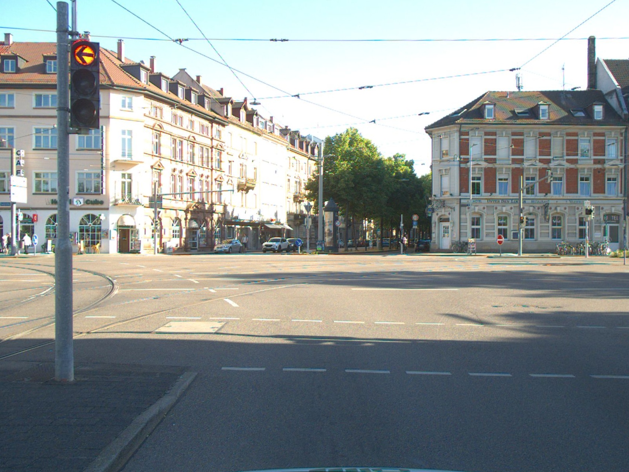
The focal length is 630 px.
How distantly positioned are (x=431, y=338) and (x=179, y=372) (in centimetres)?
386

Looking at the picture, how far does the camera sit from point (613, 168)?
2265 inches

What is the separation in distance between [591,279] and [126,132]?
154ft

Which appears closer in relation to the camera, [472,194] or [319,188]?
[472,194]

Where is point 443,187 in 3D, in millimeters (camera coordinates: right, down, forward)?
(12059, -4359, 59115)

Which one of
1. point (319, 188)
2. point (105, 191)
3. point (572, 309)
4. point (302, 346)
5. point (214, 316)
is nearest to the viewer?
point (302, 346)

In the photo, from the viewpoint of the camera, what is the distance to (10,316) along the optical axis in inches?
436

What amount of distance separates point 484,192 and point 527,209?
13.7 feet

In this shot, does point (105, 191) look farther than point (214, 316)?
Yes

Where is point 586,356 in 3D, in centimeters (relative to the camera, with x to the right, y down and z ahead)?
(348, 147, 807)

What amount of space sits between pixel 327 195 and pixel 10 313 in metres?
59.3

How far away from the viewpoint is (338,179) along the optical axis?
224 ft

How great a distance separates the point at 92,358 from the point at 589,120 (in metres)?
58.5

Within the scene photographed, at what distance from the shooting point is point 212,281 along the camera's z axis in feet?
60.9

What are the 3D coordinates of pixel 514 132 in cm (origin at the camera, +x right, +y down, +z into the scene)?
(1825, -901, 5754)

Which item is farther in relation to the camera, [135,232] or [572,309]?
[135,232]

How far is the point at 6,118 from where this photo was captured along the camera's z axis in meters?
57.4

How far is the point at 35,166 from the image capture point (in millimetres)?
57464

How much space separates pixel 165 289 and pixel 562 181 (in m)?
49.8

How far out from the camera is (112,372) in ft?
21.9

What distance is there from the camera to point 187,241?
222 feet

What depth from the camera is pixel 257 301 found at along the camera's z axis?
1339 centimetres

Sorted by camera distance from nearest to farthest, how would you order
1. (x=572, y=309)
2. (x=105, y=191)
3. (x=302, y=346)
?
(x=302, y=346) < (x=572, y=309) < (x=105, y=191)
